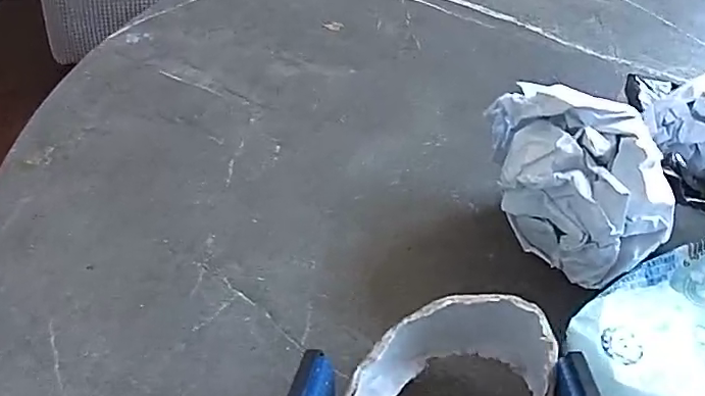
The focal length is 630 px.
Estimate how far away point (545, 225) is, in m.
0.156
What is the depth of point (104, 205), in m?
0.163
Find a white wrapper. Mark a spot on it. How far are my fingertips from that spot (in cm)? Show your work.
Where the fingertips would meet: pixel (439, 372), depth ≈ 13.1 cm
White wrapper: pixel (586, 189), depth ≈ 14.2 cm
Ahead = object depth − fingertip depth = 14.2 − 13.1 = 1.1 cm
Right of the fingertips ≈ 3.4 cm
Down from the fingertips ≈ -3.9 cm
Total distance = √(ahead² + right² + down²) = √(1.1² + 3.4² + (-3.9)²) = 5.3 cm
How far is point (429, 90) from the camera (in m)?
0.229
